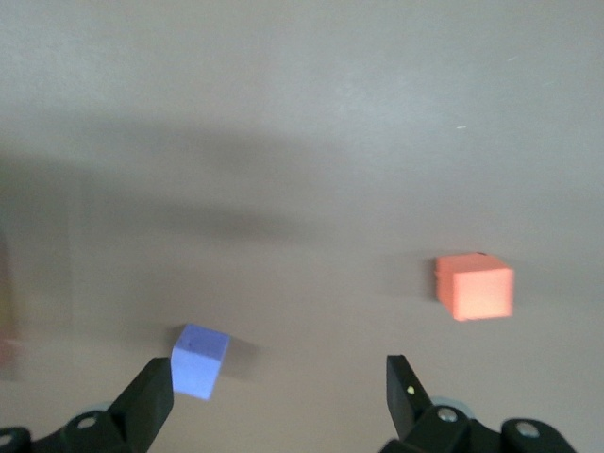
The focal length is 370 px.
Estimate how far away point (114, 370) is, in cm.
51.6
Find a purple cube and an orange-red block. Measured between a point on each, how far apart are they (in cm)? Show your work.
Purple cube: pixel (198, 360), depth ~ 44.2 cm
Orange-red block: pixel (475, 288), depth ~ 40.7 cm
Gap across the image ~ 33.3 cm
Depth gap = 44.2 - 40.7 = 3.5 cm
Distance = sqrt(gap across the image**2 + depth gap**2) = sqrt(33.3**2 + 3.5**2) = 33.5 cm
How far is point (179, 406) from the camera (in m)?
0.53
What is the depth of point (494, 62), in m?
0.40
